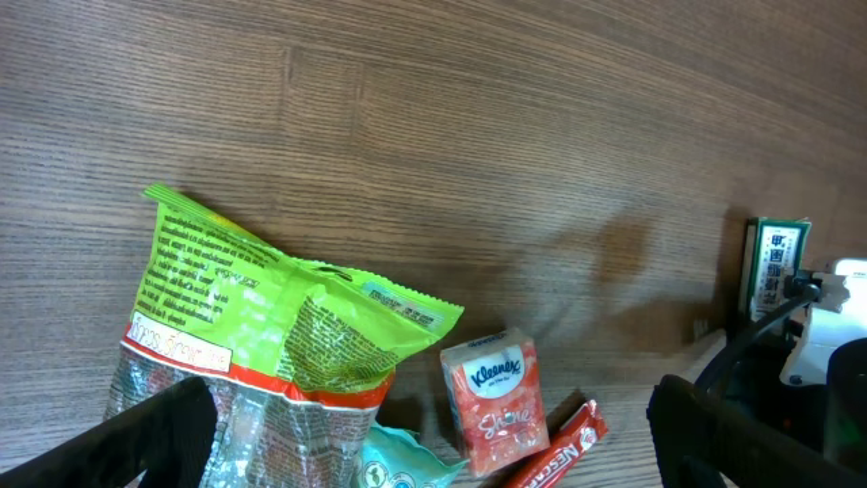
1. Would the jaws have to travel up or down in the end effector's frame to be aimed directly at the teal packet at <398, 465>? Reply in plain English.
In the end effector's frame, the vertical direction toward the teal packet at <398, 465> is down.
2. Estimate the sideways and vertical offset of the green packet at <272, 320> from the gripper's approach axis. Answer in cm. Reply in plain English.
The in-plane displacement from the gripper axis to the green packet at <272, 320> amounts to 6.7 cm left and 3.7 cm down.
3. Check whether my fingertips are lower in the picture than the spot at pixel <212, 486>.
No.
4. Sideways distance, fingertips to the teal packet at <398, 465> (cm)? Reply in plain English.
Relative to the jaws, the side-to-side position of the teal packet at <398, 465> is 1.8 cm left.
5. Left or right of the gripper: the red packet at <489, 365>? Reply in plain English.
In the photo, the red packet at <489, 365> is found to the right of the gripper.
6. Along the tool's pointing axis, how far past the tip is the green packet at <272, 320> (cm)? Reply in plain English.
The gripper's remaining advance to be level with the green packet at <272, 320> is 8.0 cm.
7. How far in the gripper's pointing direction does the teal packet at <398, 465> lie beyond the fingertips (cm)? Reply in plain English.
For the fingertips to be even with the teal packet at <398, 465>, the arm must advance 8.6 cm.
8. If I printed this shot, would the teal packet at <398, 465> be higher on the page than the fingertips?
No.
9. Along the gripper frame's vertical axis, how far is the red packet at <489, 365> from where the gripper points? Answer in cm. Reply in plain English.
The up/down move of the end effector in its own frame that lines it up with the red packet at <489, 365> is 9.4 cm down.
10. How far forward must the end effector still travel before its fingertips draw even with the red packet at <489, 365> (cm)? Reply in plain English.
Ignoring sideways offset, the red packet at <489, 365> is ahead of the fingertips along the approach axis by 11.8 cm.
